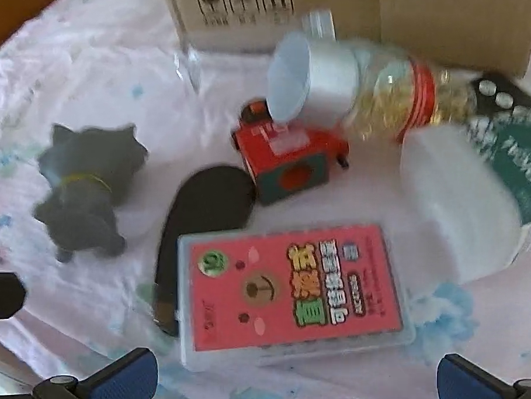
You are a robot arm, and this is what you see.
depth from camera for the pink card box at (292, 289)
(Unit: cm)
16.4 cm
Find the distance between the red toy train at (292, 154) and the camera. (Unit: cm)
18.9 cm
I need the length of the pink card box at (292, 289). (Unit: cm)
8.3 cm
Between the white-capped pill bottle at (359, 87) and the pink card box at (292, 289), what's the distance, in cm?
8.2 cm
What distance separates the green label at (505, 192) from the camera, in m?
0.146 m
